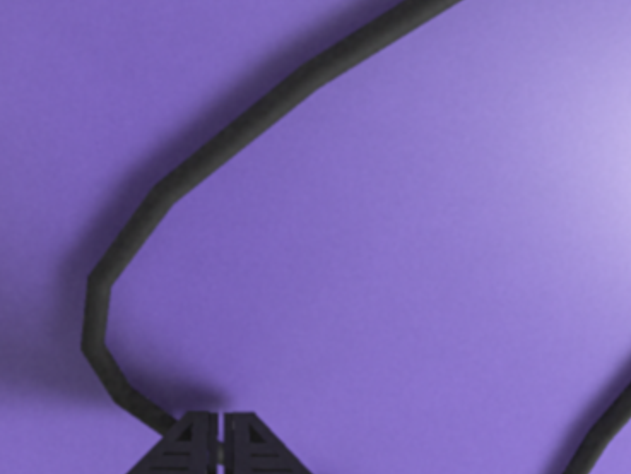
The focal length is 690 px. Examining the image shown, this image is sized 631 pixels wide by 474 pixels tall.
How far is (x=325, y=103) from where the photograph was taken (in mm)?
118

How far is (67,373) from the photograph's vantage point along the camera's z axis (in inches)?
5.33

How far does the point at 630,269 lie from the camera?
15.2 cm

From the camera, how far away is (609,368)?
6.58 inches

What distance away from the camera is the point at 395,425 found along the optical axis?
0.163 meters

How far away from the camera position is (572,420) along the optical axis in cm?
17.4

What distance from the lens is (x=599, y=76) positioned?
0.127 meters

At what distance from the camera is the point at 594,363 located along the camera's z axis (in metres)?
0.165

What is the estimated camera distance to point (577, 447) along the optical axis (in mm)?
180
